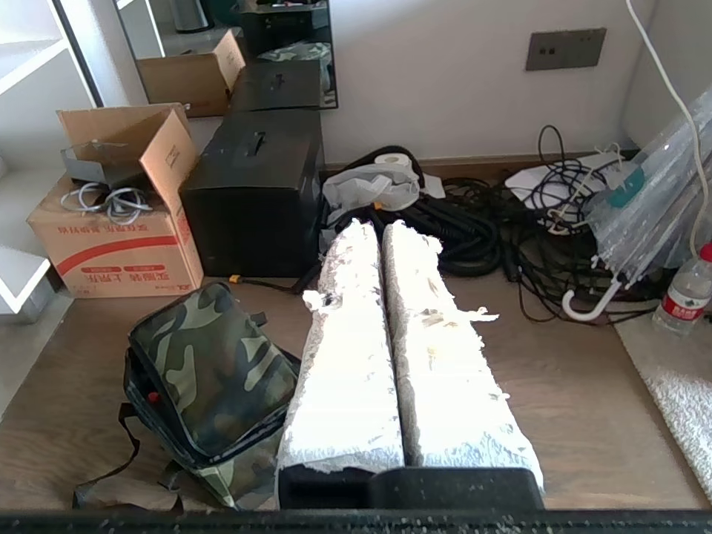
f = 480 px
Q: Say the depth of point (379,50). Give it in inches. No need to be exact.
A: 46
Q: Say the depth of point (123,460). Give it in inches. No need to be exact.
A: 32
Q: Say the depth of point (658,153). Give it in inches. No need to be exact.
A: 32
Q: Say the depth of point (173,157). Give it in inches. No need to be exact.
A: 39
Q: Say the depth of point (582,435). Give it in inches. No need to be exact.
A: 32
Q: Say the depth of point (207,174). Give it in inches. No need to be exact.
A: 40
